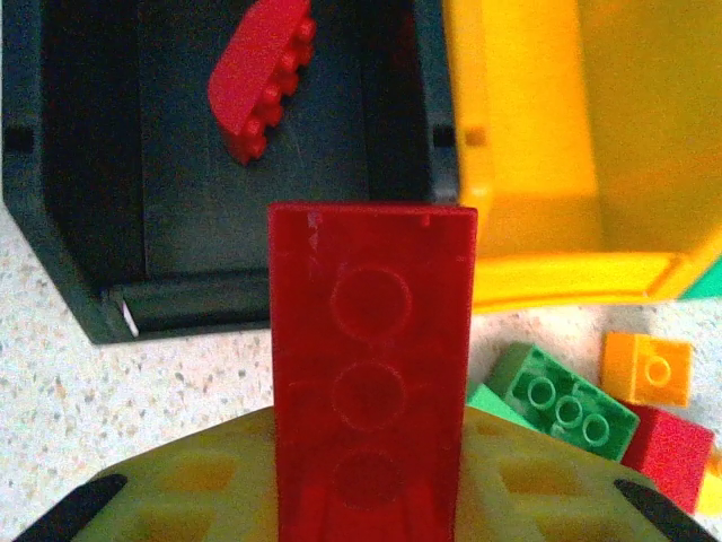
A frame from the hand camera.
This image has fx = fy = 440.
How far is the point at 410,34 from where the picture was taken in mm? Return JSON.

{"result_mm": 138}

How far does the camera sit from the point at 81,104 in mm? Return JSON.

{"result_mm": 132}

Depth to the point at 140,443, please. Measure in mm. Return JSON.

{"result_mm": 181}

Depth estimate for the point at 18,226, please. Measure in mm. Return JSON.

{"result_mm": 112}

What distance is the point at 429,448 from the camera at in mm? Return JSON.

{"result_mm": 68}

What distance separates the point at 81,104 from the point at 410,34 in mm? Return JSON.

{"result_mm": 104}

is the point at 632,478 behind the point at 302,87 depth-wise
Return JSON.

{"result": false}

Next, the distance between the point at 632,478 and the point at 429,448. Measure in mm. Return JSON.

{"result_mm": 29}

